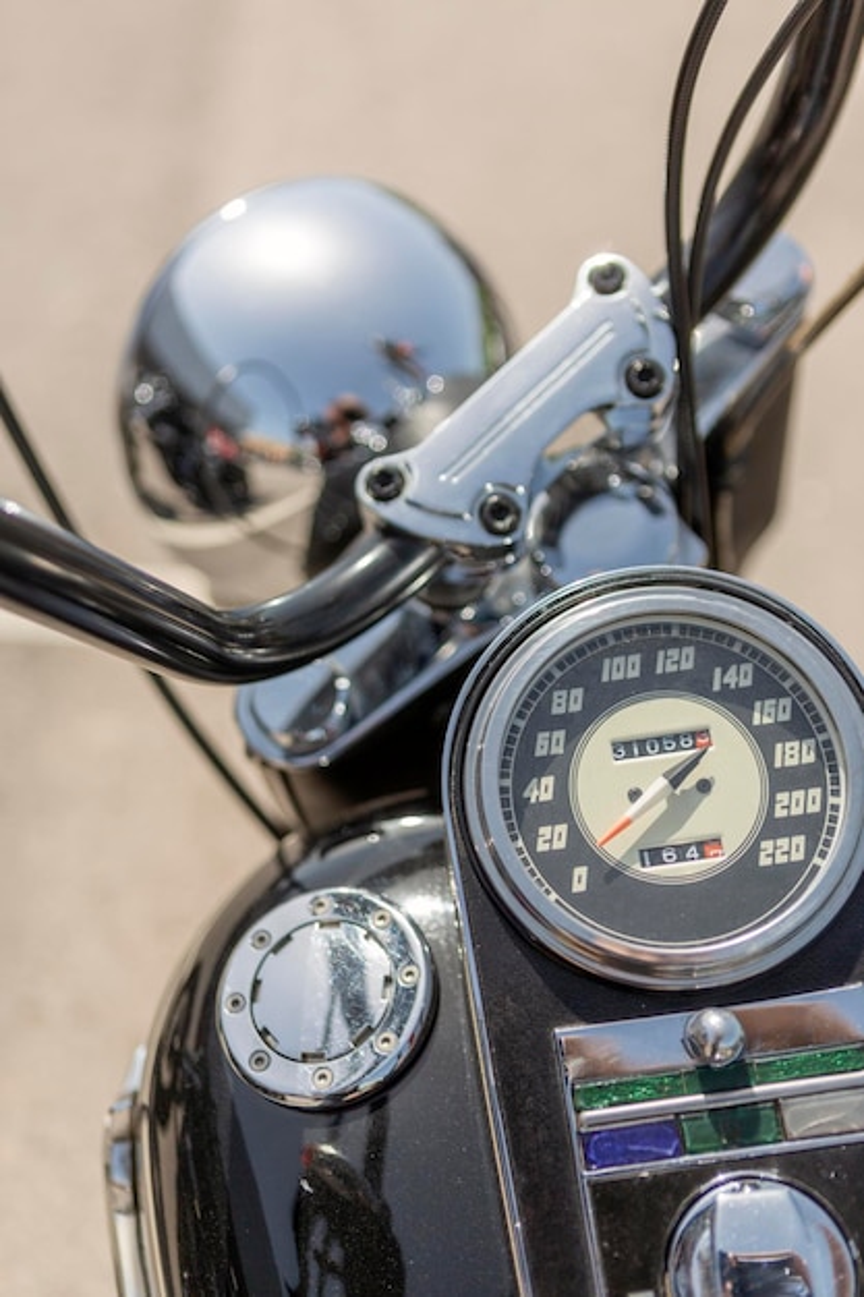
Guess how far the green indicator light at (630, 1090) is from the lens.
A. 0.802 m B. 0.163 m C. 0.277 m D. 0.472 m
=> A
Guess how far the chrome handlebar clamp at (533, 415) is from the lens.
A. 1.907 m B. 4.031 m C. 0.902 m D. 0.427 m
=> C
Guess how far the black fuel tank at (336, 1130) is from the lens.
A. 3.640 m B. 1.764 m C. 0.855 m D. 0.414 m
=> C
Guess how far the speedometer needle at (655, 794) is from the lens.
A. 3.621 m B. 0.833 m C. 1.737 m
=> B
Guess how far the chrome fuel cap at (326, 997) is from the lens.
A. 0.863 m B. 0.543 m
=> A
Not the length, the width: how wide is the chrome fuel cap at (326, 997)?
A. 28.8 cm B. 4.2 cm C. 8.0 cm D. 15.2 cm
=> C
